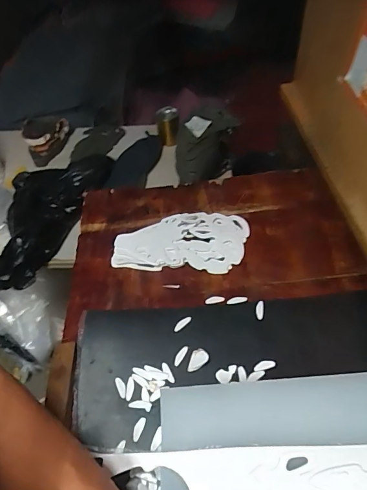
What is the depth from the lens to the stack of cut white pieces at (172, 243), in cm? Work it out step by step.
Edges: (115, 238), (244, 246)
Actual size across the view ≈ 23.7 cm
Size in pixels = √((244 − 115)² + (246 − 238)²) = 129 px
Focal length ≈ 370 px
Distance = focal length × actual size / size in pixels = 370 × 23.7 / 129 = 68.0 cm
